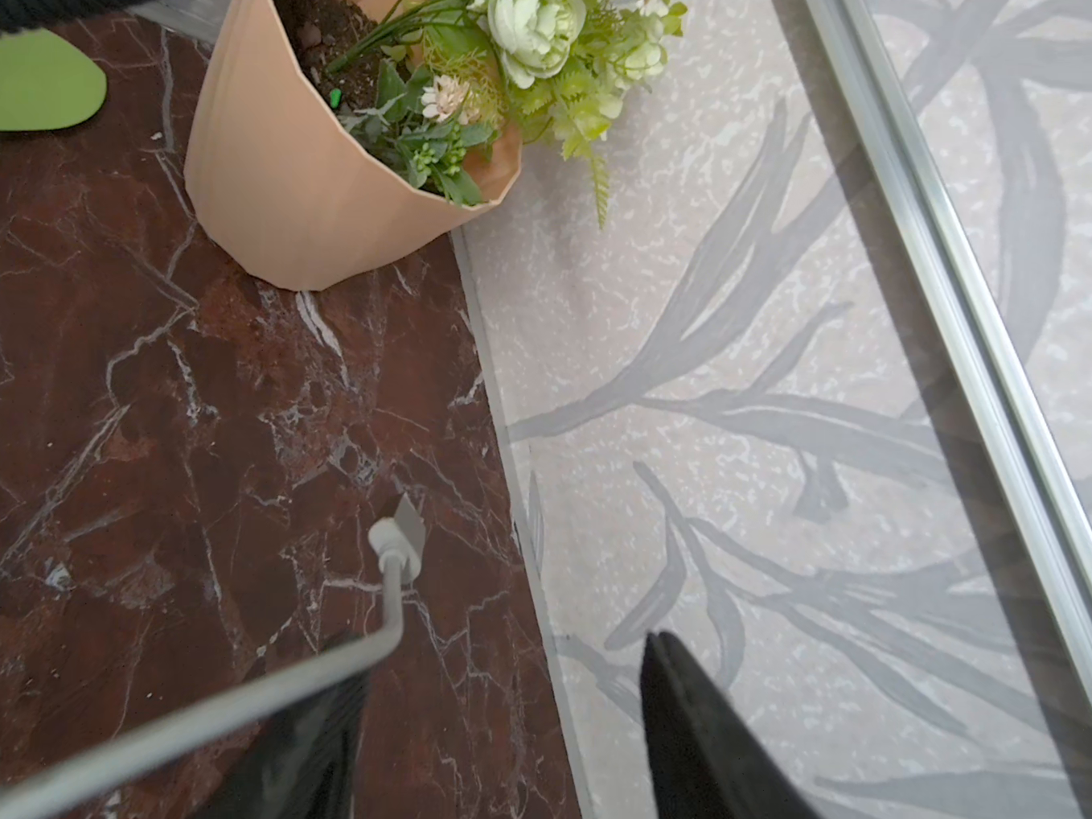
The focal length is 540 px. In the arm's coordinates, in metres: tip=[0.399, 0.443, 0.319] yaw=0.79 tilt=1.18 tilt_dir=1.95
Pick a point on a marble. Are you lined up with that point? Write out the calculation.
Marble: at (107, 514)
Going straight down, the gripper lands at: (75, 688)
Gap right in the image ≈ -0.012 m (as if seen from straight overhead; perspective puts the point's pixel right of the landing spot)
Gap up in the image ≈ 0.081 m
Image right, in the arm's axes = (cos(yaw), sin(yaw)) = (cos(0.79), sin(0.79)) = (0.704, 0.710)
Image up, in the arm's axes = (-sin(yaw), cos(yaw)) = (-0.710, 0.704)
Move = gap right · image right + gap up · image up = -0.012 · (0.704, 0.710) + 0.081 · (-0.710, 0.704) = (-0.066, 0.049) m
Target = tip + move = (0.399, 0.443) + (-0.066, 0.049) = (0.333, 0.492) m
Distance to move = √((-0.066)² + 0.049²) = 0.082 m
Lined up (within 0.02 m)? 0.082 ≥ 0.02, so no
